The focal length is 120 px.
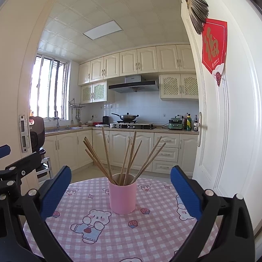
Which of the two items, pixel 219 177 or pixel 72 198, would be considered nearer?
pixel 72 198

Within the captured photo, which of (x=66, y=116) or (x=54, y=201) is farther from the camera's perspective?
(x=66, y=116)

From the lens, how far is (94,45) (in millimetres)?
1839

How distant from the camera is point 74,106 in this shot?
2.531 meters

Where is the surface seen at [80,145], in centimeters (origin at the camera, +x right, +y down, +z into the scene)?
(-88.0, 24.9, 203.9)

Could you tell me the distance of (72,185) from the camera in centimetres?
44.2

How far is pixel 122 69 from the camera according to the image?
2.143 meters

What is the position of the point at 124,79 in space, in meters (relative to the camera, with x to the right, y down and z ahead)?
(-0.103, -0.971, 2.194)

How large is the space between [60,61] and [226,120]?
2968 millimetres

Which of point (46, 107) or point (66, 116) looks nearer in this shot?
point (46, 107)

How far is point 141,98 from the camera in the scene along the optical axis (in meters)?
2.474

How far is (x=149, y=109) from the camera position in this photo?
2435 mm

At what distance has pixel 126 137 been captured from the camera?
209.1 centimetres

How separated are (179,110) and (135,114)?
900 mm

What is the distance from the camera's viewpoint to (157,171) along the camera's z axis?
1.947 metres

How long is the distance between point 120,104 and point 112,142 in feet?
2.996

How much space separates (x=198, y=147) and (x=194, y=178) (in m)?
0.248
